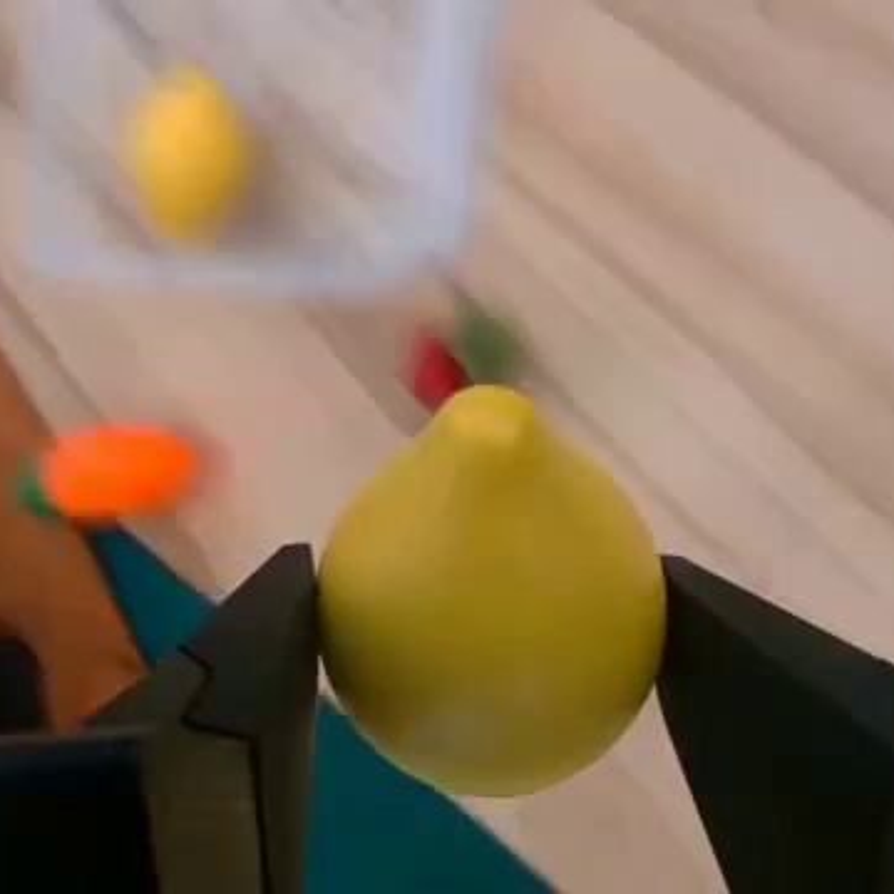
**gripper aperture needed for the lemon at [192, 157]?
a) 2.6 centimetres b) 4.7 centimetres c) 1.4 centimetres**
b)

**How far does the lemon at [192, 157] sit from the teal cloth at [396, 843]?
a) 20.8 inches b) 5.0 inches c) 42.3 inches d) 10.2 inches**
d)

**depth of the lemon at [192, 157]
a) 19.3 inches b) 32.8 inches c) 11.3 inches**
c)

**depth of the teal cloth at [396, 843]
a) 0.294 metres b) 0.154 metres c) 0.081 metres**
a)

